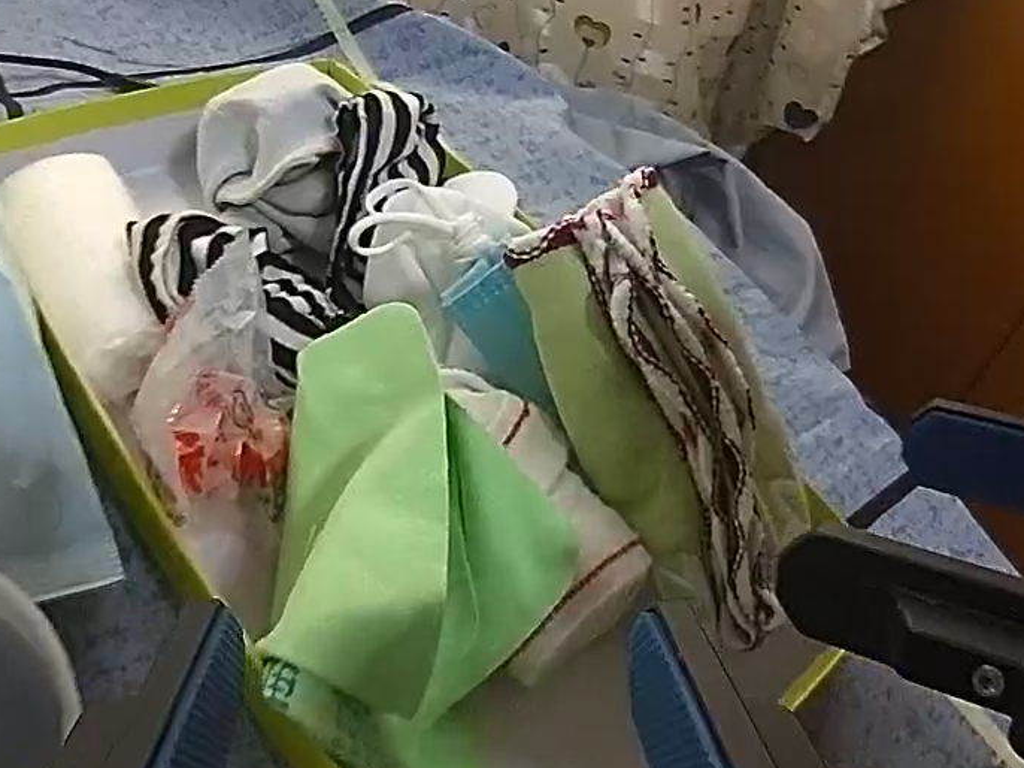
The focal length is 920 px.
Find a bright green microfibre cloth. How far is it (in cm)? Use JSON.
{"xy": [421, 556], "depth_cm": 17.7}
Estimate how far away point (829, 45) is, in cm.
83.2
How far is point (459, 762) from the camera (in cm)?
19.9
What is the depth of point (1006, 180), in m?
0.804
